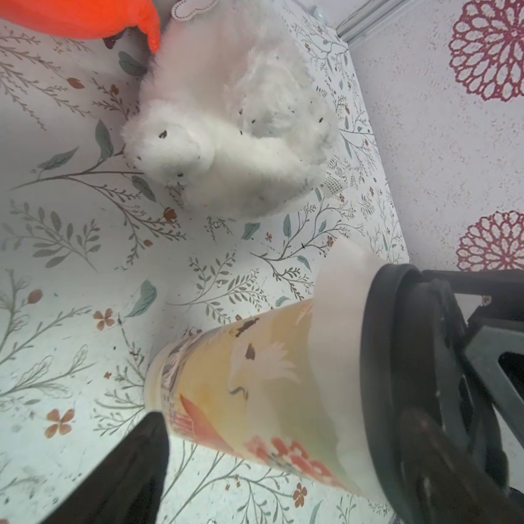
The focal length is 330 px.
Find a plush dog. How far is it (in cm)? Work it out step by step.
Position in the image: (259, 147)
Edge pixels: (149, 71), (322, 96)
Apparent size = √((322 - 149)² + (96 - 71)²) = 175 px
Physical size ≈ 12.3 cm
Distance from the camera = focal length · physical size / apparent size = 330 · 12.3 / 175 = 23.2 cm
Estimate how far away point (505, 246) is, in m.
0.62
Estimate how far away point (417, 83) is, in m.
0.68
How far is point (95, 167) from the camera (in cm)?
22.1
